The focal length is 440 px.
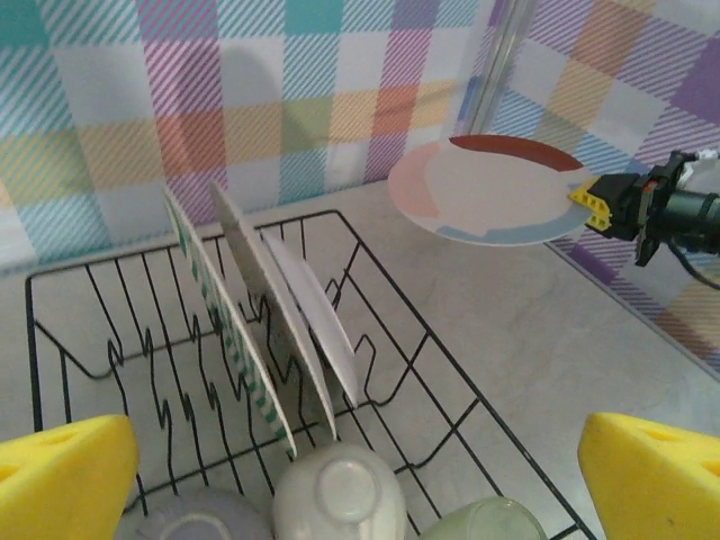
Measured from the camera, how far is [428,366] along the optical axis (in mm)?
541

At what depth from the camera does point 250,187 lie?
2.270 feet

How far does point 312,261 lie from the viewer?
0.64 m

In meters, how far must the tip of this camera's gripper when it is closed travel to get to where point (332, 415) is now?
0.24

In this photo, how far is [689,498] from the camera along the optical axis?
0.07 meters

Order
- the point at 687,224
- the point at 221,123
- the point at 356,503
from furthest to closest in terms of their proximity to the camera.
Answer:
1. the point at 221,123
2. the point at 687,224
3. the point at 356,503

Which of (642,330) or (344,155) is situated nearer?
(642,330)

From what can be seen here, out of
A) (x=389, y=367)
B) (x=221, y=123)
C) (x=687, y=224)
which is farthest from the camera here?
(x=221, y=123)

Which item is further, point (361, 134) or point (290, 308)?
point (361, 134)

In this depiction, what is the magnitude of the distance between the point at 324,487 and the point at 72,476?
0.966ft

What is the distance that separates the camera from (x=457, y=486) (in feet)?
1.45

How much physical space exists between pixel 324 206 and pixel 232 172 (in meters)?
0.16

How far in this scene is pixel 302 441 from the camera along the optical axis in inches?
17.68

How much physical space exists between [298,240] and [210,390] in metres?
0.27

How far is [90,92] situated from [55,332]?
27.2cm

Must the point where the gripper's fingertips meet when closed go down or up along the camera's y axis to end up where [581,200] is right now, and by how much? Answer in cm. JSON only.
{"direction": "up", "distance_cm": 11.6}

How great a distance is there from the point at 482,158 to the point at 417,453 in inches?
15.63

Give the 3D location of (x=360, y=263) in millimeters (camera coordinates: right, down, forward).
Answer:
(10, -11, 653)

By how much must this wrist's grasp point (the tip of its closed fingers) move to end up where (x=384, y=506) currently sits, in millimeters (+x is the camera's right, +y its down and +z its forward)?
(23, 147, 247)

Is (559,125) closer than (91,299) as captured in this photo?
No

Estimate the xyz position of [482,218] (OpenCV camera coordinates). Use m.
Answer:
(0.148, -0.061, 0.508)

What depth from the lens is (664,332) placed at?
0.66 m

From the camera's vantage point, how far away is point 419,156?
61.5 centimetres

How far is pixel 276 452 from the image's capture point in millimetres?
436

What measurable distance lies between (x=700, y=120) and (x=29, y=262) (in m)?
0.92

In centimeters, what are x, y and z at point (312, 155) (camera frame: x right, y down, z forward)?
(-6.8, -18.9, 72.3)

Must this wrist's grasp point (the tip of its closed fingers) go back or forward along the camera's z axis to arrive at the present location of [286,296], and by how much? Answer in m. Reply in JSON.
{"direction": "forward", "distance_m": 0.208}
